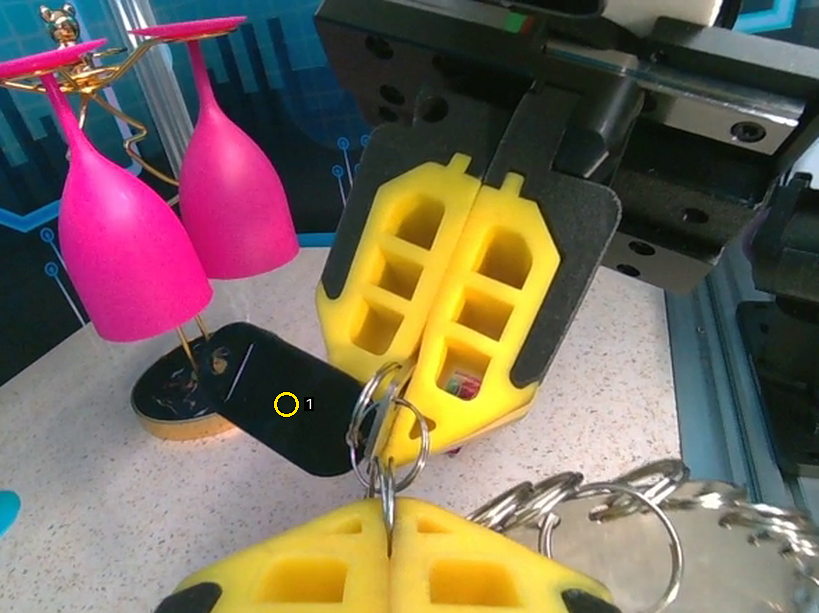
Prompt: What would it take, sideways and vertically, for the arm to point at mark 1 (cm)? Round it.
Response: left: 2 cm, up: 1 cm

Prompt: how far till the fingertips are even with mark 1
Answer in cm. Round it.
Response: approx. 3 cm

